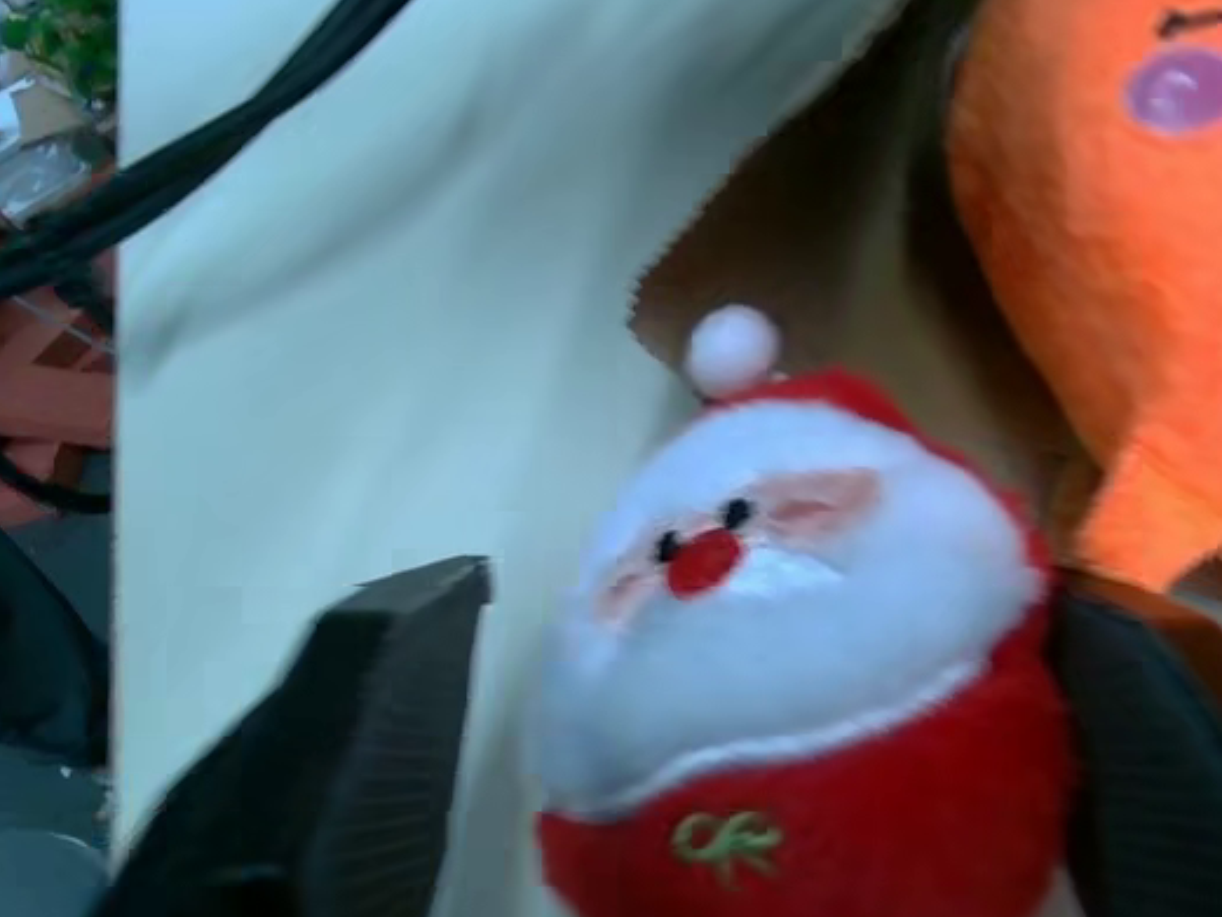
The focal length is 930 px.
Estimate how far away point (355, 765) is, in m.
0.07
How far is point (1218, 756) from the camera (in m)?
0.06
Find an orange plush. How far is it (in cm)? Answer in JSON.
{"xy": [1199, 167], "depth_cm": 8.7}
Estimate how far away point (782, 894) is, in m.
0.08
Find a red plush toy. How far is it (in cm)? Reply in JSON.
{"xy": [803, 761], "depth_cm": 8.1}
